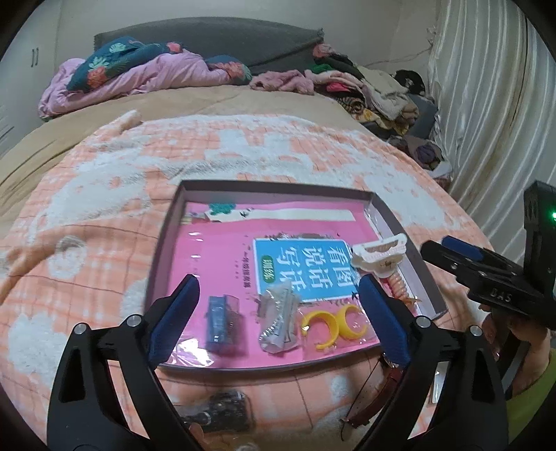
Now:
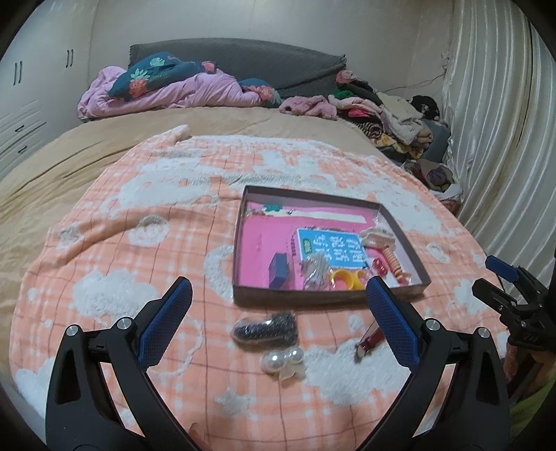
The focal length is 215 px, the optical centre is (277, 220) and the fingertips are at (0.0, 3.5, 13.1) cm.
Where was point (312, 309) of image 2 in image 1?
[275, 377]
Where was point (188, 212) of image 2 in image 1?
[104, 229]
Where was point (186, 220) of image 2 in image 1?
[104, 239]
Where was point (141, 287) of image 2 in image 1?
[59, 339]
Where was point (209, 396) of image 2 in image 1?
out of view
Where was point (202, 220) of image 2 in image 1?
[123, 237]
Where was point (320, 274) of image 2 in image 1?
[284, 326]
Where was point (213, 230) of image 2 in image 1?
[137, 251]
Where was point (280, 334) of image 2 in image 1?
[221, 428]
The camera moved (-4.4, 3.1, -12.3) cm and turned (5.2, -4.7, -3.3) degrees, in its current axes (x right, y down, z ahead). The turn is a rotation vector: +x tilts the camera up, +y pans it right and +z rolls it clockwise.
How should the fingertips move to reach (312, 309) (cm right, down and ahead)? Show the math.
Same point in image 1: (275, 377)
Lens distortion: too large to triangulate
Depth ~ 25.5 cm
Right of the camera ~ 4.5 cm
Down from the camera ~ 11.4 cm
From the fingertips = (right, down, depth) - fingertips = (4.5, 11.4, 25.5) - (0.0, 3.5, 13.1) = (4.5, 7.9, 12.4) cm
If I closed now, would that point be between the fingertips? no
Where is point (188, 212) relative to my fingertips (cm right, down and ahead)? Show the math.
Same point in image 1: (104, 229)
Lens distortion: too large to triangulate
Depth ~ 33.7 cm
Right of the camera ~ -14.9 cm
Down from the camera ~ -1.3 cm
From the fingertips = (right, down, depth) - fingertips = (-14.9, -1.3, 33.7) - (0.0, 3.5, 13.1) = (-14.9, -4.8, 20.6) cm
If I closed now, would that point be between the fingertips? no
